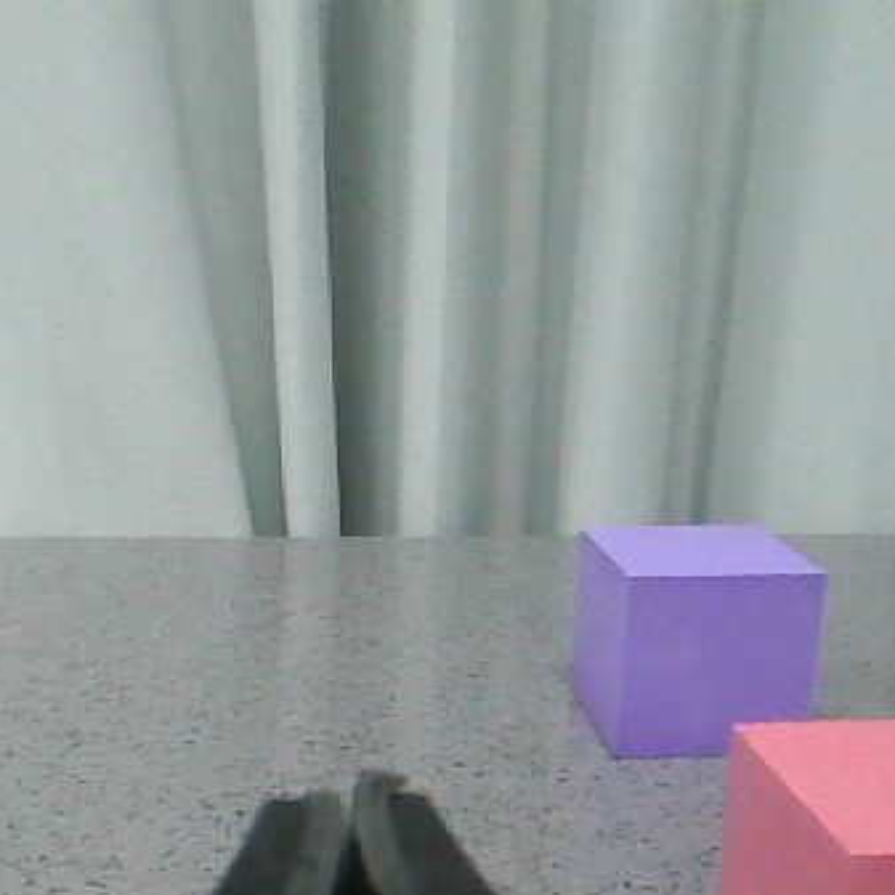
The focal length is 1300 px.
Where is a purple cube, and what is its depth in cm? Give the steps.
Pixel: (697, 617)
Edges: (574, 641), (816, 641)
Span in the image = 816 - 574 = 242 px
True span ≈ 8.0 cm
Distance = focal length · true span / span in the image = 1300 · 8.0 / 242 = 43.0 cm
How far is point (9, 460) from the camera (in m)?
0.655
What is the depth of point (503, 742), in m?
0.418
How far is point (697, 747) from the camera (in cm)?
40.7
